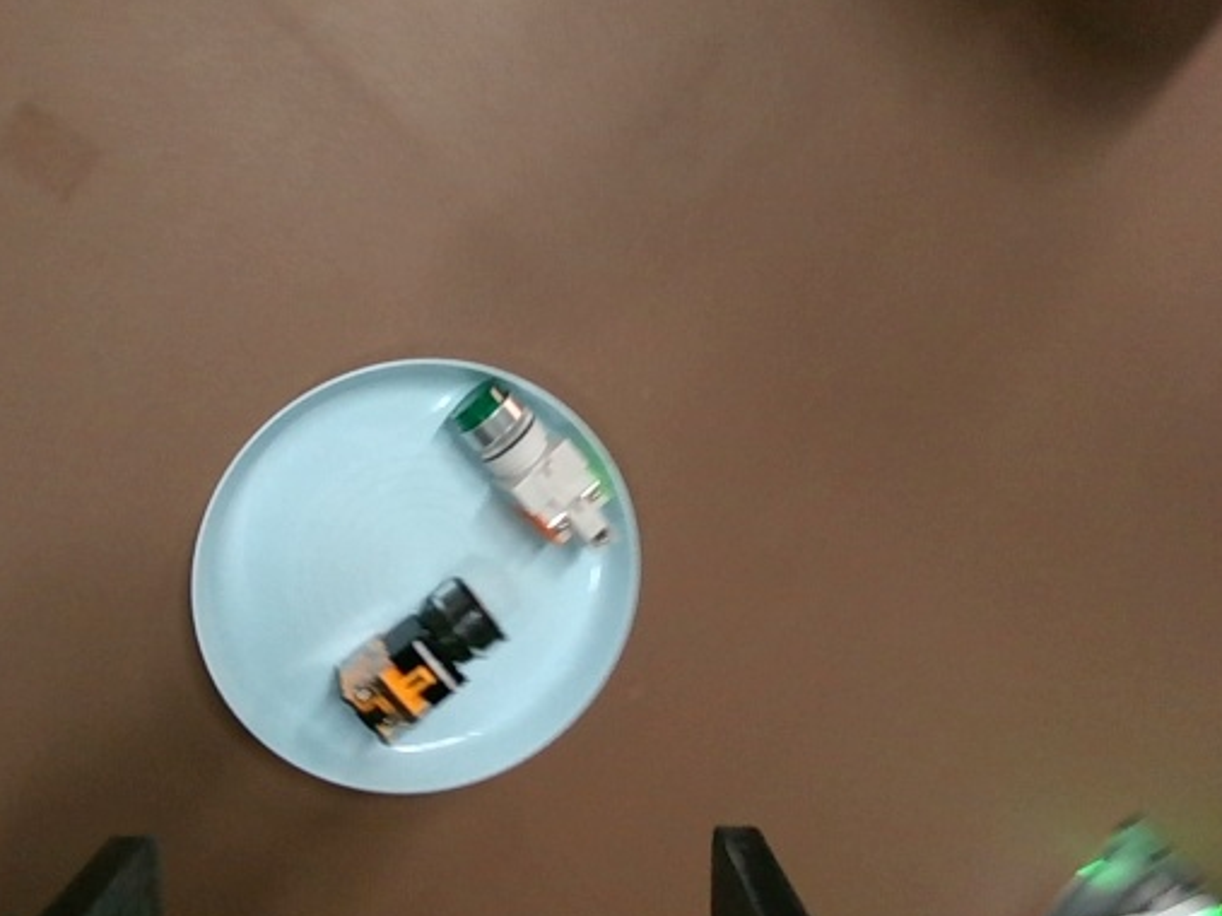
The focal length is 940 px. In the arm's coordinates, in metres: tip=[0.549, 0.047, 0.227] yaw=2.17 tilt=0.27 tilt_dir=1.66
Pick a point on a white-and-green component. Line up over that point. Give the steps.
White-and-green component: at (531, 461)
Where the gripper would land: (343, 533)
Gap right in the picture ≈ 0.074 m
Gap up in the picture ≈ 0.030 m
Picture right, in the arm's axes = (cos(yaw), sin(yaw)) = (cos(2.17), sin(2.17)) = (-0.564, 0.826)
Picture up, in the arm's axes = (-sin(yaw), cos(yaw)) = (-0.826, -0.564)
Move = gap right × picture right + gap up × picture up = 0.074 × (-0.564, 0.826) + 0.030 × (-0.826, -0.564) = (-0.067, 0.044) m
New position = tip + move = (0.549, 0.047) + (-0.067, 0.044) = (0.482, 0.091) m
Length of the move = √((-0.067)² + 0.044²) = 0.080 m
Lined up already (within 0.02 m)? 0.080 ≥ 0.02, so no
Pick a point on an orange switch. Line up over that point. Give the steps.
Orange switch: at (418, 659)
Where the gripper would land: (343, 533)
Gap right in the picture ≈ 0.025 m
Gap up in the picture ≈ -0.046 m
Picture right, in the arm's axes = (cos(yaw), sin(yaw)) = (cos(2.17), sin(2.17)) = (-0.564, 0.826)
Picture up, in the arm's axes = (-sin(yaw), cos(yaw)) = (-0.826, -0.564)
Move = gap right × picture right + gap up × picture up = 0.025 × (-0.564, 0.826) + (-0.046) × (-0.826, -0.564) = (0.024, 0.047) m
New position = tip + move = (0.549, 0.047) + (0.024, 0.047) = (0.573, 0.094) m
Length of the move = √(0.024² + 0.047²) = 0.053 m
Lined up already (within 0.02 m)? 0.053 ≥ 0.02, so no
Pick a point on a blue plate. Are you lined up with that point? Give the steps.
Blue plate: at (292, 560)
Where the gripper would land: (343, 533)
Gap right in the picture ≈ -0.021 m
Gap up in the picture ≈ -0.010 m
Picture right, in the arm's axes = (cos(yaw), sin(yaw)) = (cos(2.17), sin(2.17)) = (-0.564, 0.826)
Picture up, in the arm's axes = (-sin(yaw), cos(yaw)) = (-0.826, -0.564)
Move = gap right × picture right + gap up × picture up = -0.021 × (-0.564, 0.826) + (-0.010) × (-0.826, -0.564) = (0.020, -0.012) m
New position = tip + move = (0.549, 0.047) + (0.020, -0.012) = (0.569, 0.035) m
Length of the move = √(0.020² + (-0.012)²) = 0.023 m
Lined up (within 0.02 m)? 0.023 ≥ 0.02, so no
